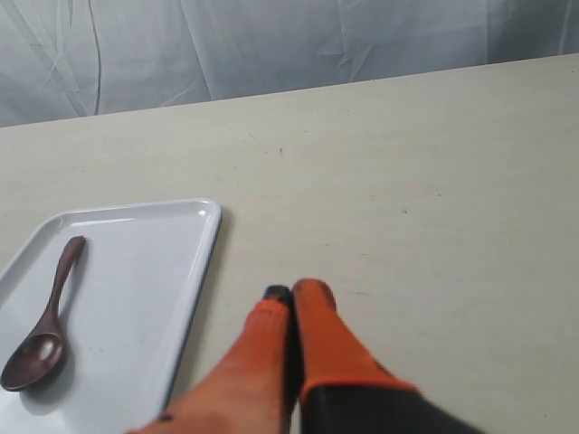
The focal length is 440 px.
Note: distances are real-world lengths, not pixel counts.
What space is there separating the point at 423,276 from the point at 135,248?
25.2 centimetres

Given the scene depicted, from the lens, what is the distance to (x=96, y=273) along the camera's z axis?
1.282 feet

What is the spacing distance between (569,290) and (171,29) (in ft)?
2.034

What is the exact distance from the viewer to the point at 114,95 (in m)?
0.776

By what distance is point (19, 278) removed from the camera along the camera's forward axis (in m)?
0.398

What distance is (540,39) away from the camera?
0.621 m

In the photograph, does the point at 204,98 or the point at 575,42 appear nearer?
the point at 575,42

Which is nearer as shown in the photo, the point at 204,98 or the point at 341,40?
the point at 341,40

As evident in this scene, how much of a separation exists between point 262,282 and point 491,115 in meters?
0.320

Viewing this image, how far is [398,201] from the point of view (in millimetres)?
401

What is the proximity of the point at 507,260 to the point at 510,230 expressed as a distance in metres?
0.034

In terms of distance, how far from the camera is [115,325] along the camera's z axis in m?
0.341

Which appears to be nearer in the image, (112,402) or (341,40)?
(112,402)

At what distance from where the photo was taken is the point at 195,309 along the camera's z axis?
0.343 m

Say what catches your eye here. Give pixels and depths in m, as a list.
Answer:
- spoon (41, 326): 0.342 m
- tray (185, 272): 0.373 m

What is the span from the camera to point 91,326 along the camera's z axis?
0.344 m

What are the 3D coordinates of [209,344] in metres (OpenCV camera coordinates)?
(-0.056, 0.103, 0.317)

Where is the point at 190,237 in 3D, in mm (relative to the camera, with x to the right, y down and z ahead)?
(-89, 35, 408)
